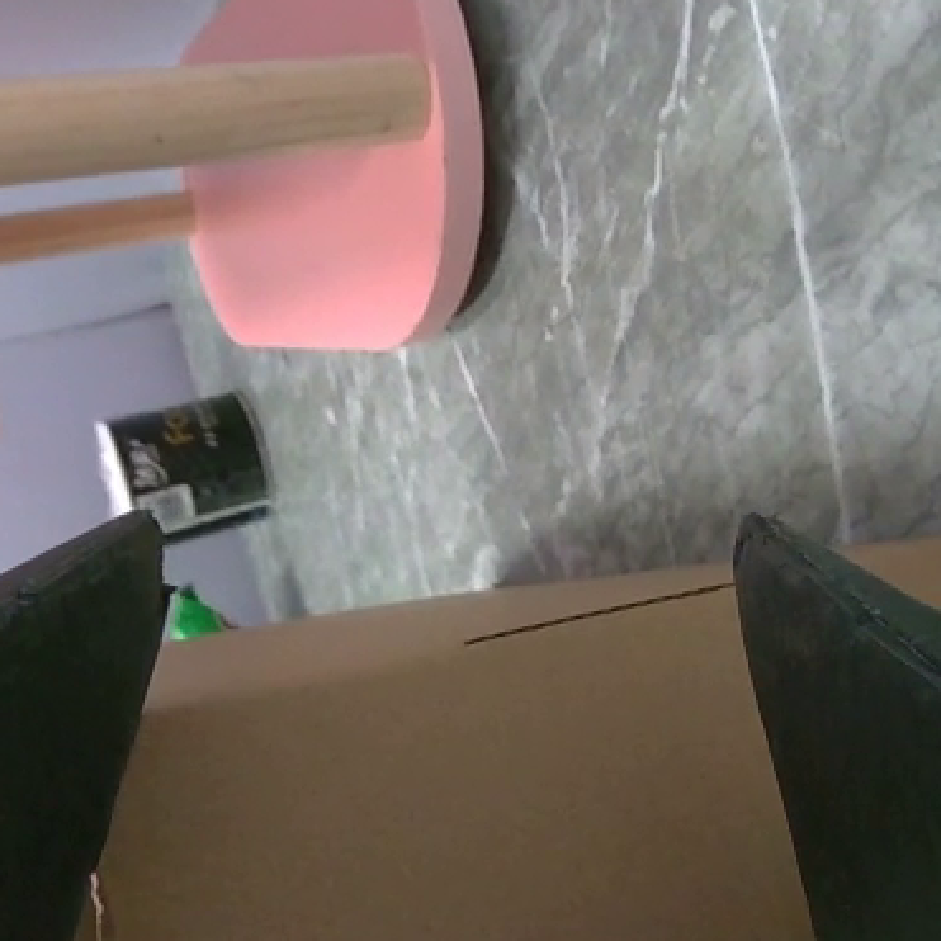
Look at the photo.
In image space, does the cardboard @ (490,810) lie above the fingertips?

no

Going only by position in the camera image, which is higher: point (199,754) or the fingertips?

the fingertips

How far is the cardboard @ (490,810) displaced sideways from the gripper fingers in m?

right 0.007 m

